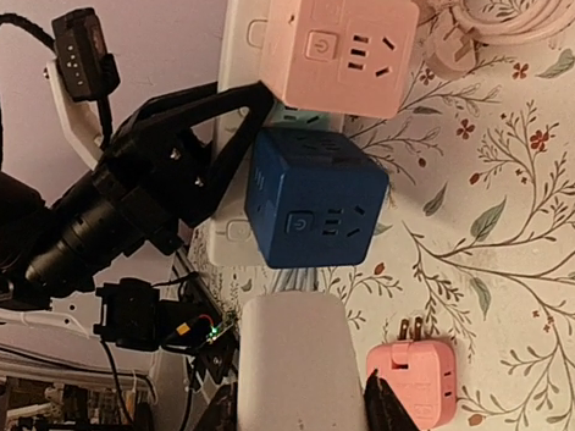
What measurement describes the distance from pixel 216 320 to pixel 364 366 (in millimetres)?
278

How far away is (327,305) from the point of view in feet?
0.342

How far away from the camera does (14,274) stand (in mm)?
256

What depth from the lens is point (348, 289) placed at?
0.332 m

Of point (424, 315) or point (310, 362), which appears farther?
point (424, 315)

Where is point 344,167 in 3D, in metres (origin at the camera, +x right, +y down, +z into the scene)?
(0.028, -0.023, 0.202)

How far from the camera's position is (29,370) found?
25.51 inches

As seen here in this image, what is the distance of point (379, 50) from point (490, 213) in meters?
0.123

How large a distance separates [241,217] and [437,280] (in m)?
0.134

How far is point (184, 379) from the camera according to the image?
1.970ft

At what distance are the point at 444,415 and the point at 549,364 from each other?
0.071 m

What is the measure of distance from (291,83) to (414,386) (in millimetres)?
189

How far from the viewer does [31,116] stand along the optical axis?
0.566m

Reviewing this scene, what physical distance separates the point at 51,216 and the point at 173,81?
0.486 meters

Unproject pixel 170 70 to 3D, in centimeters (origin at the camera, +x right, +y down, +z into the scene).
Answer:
(-20.0, -24.4, 65.8)

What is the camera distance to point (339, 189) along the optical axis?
0.668 feet

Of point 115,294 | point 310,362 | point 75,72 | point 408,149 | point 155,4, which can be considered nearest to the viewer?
point 310,362

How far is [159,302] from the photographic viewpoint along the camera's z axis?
527 millimetres

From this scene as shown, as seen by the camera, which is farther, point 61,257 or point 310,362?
point 61,257

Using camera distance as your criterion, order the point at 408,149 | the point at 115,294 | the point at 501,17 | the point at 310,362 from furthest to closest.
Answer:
the point at 115,294
the point at 408,149
the point at 501,17
the point at 310,362

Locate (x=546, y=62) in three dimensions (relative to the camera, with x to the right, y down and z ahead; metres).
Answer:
(0.157, -0.090, 0.206)

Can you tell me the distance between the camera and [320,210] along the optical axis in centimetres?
20.6

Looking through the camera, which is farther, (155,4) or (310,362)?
(155,4)
